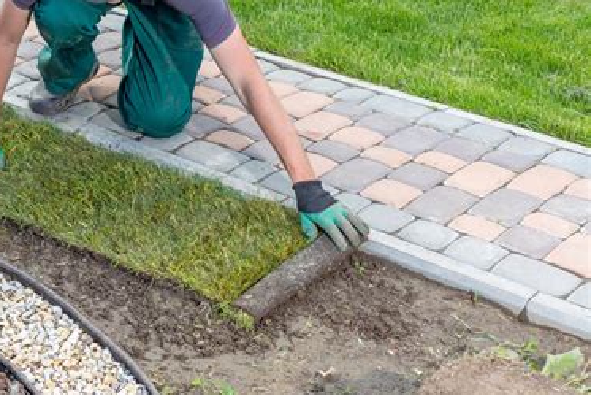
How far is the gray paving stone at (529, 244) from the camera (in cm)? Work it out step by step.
Edge pixels: (497, 242), (561, 240)
Real size ~ 23.7 cm
Apparent size = sqrt((561 - 497)**2 + (242 - 240)**2) = 64 px
Focal length ~ 1140 px
Distance = focal length * real size / apparent size = 1140 * 23.7 / 64 = 422.2 cm
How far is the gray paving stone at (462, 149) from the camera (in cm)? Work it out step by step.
Edge pixels: (434, 149), (489, 148)
Real size ~ 23.3 cm
Apparent size = sqrt((489 - 434)**2 + (149 - 148)**2) = 55 px
Distance = focal length * real size / apparent size = 1140 * 23.3 / 55 = 482.9 cm
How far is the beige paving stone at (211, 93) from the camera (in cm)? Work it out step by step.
Edge pixels: (195, 86), (224, 96)
Real size ~ 14.4 cm
Apparent size = sqrt((224 - 195)**2 + (96 - 86)**2) = 31 px
Distance = focal length * real size / apparent size = 1140 * 14.4 / 31 = 529.5 cm
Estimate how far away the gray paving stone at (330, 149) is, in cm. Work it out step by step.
Edge pixels: (308, 149), (359, 152)
Real size ~ 21.8 cm
Apparent size = sqrt((359 - 308)**2 + (152 - 149)**2) = 51 px
Distance = focal length * real size / apparent size = 1140 * 21.8 / 51 = 487.3 cm
